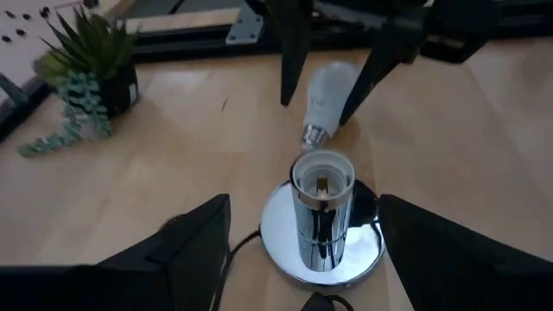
- Is the lightbulb near (x=334, y=77) left of the claw? Format: JSON
- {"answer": false}
- Looking at this image, would you say the shiny socket disc near (x=364, y=250) sits within 60 mm of the gripper's fingertips in a direct line? Format: JSON
- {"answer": false}
- Please state whether the lightbulb near (x=334, y=77) is down or up from the shiny socket disc near (x=364, y=250) in the image frame. Format: JSON
- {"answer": "up"}
